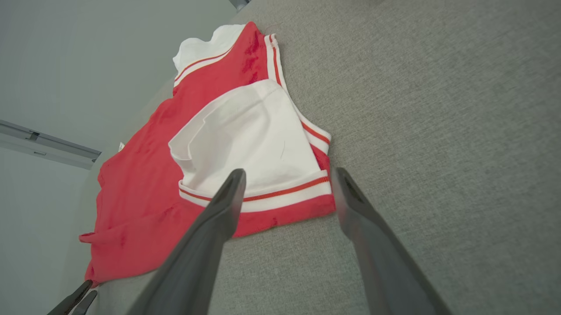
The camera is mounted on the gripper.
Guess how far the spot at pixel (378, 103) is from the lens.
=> 6.2 inches
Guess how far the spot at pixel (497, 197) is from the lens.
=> 4.4 inches
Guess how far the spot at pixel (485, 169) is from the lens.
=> 4.6 inches
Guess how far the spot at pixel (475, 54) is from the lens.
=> 5.2 inches
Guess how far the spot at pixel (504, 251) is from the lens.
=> 4.2 inches
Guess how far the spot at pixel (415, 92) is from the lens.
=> 5.8 inches
